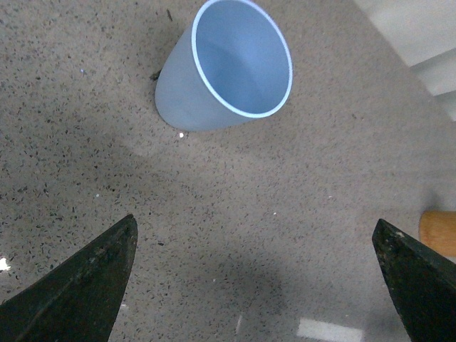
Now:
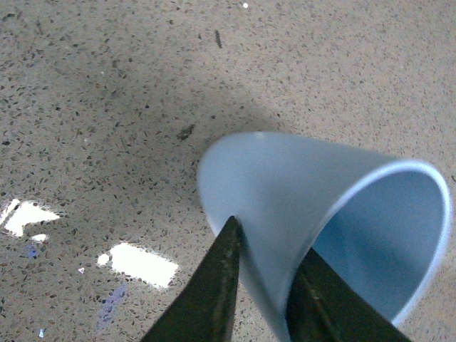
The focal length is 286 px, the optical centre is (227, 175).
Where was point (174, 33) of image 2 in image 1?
[140, 9]
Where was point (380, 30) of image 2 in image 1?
[281, 10]
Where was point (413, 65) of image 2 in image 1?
[309, 34]
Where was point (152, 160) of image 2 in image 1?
[135, 91]
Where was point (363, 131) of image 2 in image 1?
hidden
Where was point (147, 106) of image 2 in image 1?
[128, 56]
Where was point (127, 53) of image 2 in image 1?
[111, 22]
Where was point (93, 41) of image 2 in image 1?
[88, 13]
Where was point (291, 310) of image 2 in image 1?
on the gripper
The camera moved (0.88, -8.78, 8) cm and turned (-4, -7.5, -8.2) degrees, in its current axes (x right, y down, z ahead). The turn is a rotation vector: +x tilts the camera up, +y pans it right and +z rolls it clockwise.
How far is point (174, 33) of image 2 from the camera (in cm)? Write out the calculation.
In image 1: (140, 9)
Lens distortion: small
Without the rotation = (140, 9) rotated by (4, 7.5, 8.2) degrees = (203, -22)
Parallax in y = -22 - 33 = -55 px
Pixels from centre = -22 - 175 = -197 px
Depth = (focal length * move down - pixels from centre * move ahead) / parallax = (286 * (-8.78) - (-197) * 8) / (-55) = (-2511.08 - (-1576)) / (-55) = -935.08 / (-55) = 17.0 cm
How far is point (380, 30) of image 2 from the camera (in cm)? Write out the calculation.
In image 1: (281, 10)
Lens distortion: small
Without the rotation = (281, 10) rotated by (4, 7.5, 8.2) degrees = (351, -12)
Parallax in y = -12 - 30 = -42 px
Pixels from centre = -12 - 175 = -187 px
Depth = (focal length * move down - pixels from centre * move ahead) / parallax = (286 * (-8.78) - (-187) * 8) / (-42) = (-2511.08 - (-1496)) / (-42) = -1015.08 / (-42) = 24.2 cm
